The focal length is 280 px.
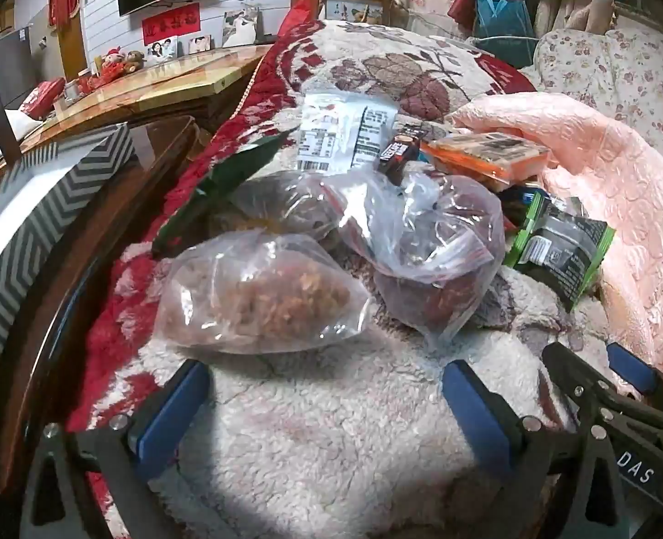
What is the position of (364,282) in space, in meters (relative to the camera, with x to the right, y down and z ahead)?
(0.014, 0.006, 0.118)

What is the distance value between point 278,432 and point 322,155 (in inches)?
5.80

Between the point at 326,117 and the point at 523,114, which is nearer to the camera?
the point at 326,117

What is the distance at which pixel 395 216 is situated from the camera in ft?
0.280

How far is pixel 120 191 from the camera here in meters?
0.170

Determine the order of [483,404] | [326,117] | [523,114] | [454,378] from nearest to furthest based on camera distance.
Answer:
[483,404], [454,378], [326,117], [523,114]

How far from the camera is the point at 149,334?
11.2 cm

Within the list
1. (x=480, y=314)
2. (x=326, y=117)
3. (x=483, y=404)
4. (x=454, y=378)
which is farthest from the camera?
(x=326, y=117)

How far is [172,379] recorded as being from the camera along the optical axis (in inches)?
3.30

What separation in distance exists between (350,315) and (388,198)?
3.9 centimetres

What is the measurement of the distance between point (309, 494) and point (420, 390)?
0.191 ft

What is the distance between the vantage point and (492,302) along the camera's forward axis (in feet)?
0.388

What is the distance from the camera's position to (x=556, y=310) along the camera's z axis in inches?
4.71

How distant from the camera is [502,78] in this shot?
0.340 metres

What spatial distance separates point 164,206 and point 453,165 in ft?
0.697

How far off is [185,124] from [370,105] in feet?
0.710

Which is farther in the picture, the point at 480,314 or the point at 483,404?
the point at 480,314

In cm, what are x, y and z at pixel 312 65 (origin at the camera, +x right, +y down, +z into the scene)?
(-2.5, -30.1, 33.4)

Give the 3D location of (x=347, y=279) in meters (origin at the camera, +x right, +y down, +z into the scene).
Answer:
(0.005, 0.003, 0.083)

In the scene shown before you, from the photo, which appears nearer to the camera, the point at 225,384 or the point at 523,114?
the point at 225,384

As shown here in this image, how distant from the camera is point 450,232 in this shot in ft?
0.280

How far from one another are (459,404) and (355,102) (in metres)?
0.178

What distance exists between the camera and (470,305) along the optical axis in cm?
9.7
